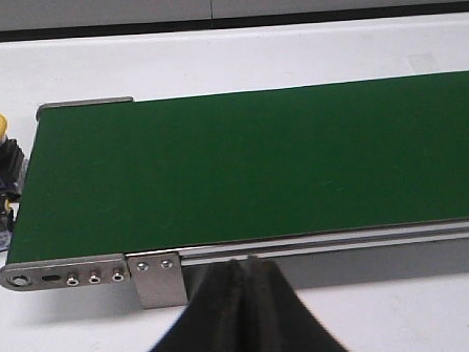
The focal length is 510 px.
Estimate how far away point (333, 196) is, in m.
0.357
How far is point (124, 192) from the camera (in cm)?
36.4
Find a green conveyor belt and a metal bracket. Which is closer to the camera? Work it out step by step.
Green conveyor belt: at (237, 167), depth ≈ 37.8 cm
Metal bracket: at (155, 271), depth ≈ 34.3 cm
Depths: 34.3 < 37.8
Answer: metal bracket
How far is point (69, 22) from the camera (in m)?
0.604
